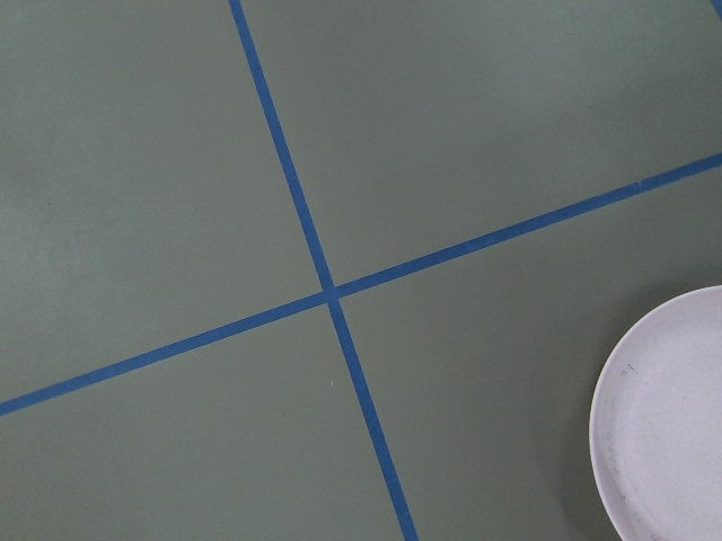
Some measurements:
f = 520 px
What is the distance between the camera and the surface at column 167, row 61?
around 48.2cm

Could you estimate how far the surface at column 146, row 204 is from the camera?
around 45.6cm

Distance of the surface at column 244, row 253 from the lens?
around 44.1cm

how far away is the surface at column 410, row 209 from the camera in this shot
around 43.8cm

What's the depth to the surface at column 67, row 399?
around 42.8cm

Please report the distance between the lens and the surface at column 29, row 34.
around 49.9cm

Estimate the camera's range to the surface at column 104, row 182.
around 46.3cm

